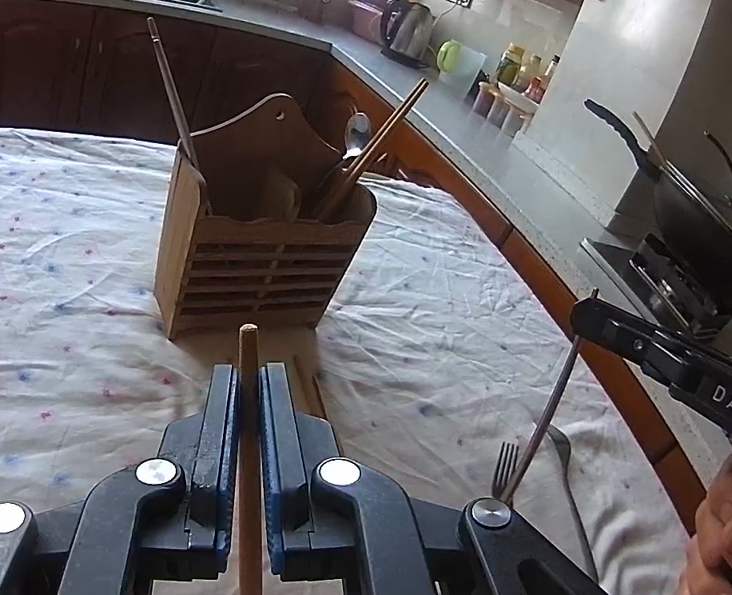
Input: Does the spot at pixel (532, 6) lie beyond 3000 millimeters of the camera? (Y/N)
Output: N
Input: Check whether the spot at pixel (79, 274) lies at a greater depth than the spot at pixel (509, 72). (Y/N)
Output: N
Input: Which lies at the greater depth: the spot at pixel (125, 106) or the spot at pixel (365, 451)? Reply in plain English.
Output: My answer is the spot at pixel (125, 106).
